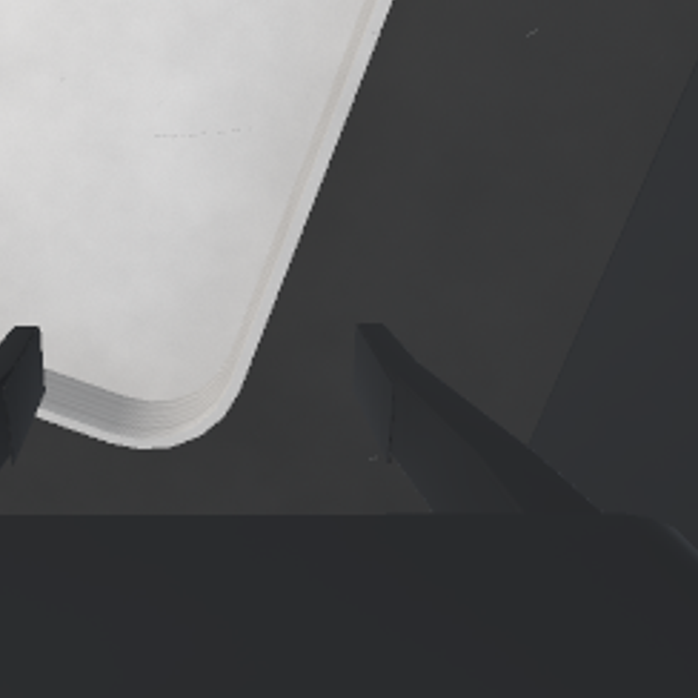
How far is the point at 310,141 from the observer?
19.2 cm

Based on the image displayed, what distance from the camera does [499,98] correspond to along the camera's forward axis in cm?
20.0

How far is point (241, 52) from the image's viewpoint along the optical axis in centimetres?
17.4

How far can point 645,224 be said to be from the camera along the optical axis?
91.9 centimetres

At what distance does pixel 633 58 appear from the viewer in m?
0.202
